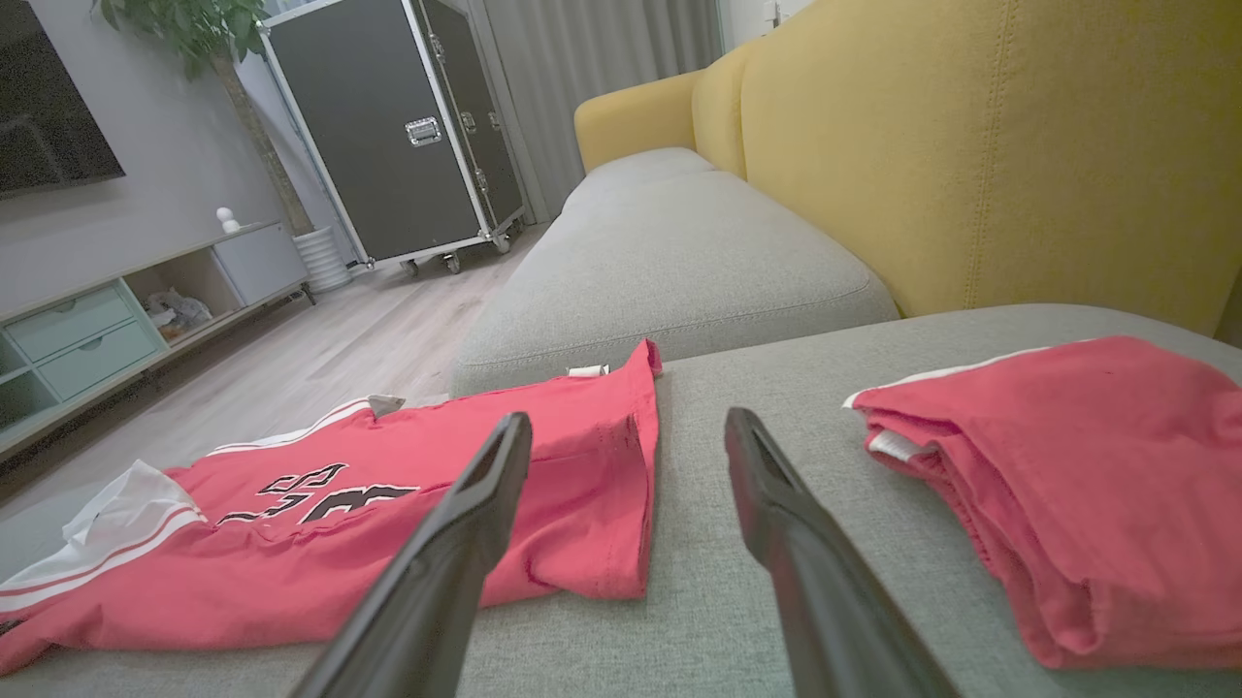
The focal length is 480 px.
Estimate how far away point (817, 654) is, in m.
0.062
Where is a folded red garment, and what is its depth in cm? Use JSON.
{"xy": [1067, 465], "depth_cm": 15.4}
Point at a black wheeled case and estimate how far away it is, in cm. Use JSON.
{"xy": [388, 127], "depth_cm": 225.9}
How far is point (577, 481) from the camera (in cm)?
22.5
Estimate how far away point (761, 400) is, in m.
0.299
